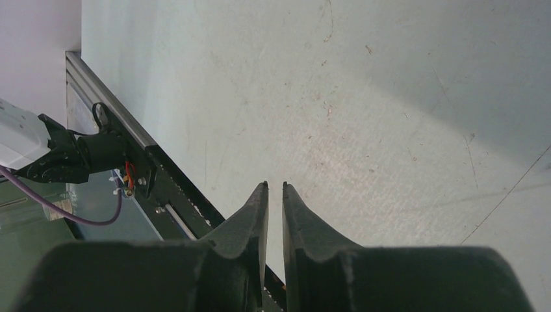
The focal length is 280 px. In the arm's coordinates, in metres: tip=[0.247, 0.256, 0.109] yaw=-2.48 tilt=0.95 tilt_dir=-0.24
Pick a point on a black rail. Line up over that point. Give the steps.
Black rail: at (162, 175)
Spot straight below the gripper: (356, 158)
Error right in the image ~ -0.313 m
Error up in the image ~ -0.069 m
Image right, in the arm's axes = (cos(yaw), sin(yaw)) = (cos(-2.48), sin(-2.48)) = (-0.789, -0.614)
Image up, in the arm's axes = (-sin(yaw), cos(yaw)) = (0.614, -0.789)
Move = error right * image right + error up * image up = -0.313 * (-0.789, -0.614) + (-0.069) * (0.614, -0.789) = (0.205, 0.247) m
New position = tip + move = (0.247, 0.256) + (0.205, 0.247) = (0.452, 0.503) m
Distance to move = sqrt(0.205**2 + 0.247**2) = 0.321 m
Lined up to begin with (within 0.02 m)? 0.321 >= 0.02, so no
